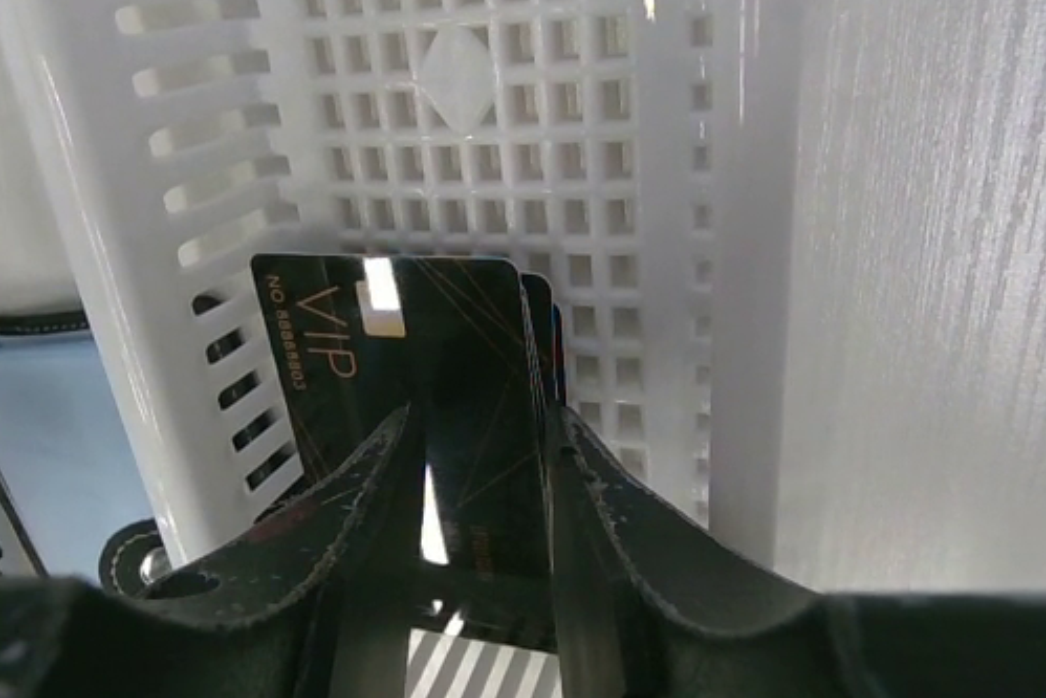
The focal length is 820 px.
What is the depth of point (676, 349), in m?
0.142
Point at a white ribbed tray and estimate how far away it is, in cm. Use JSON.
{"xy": [382, 28], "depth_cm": 13.7}
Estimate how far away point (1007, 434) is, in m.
0.130
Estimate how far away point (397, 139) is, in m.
0.144
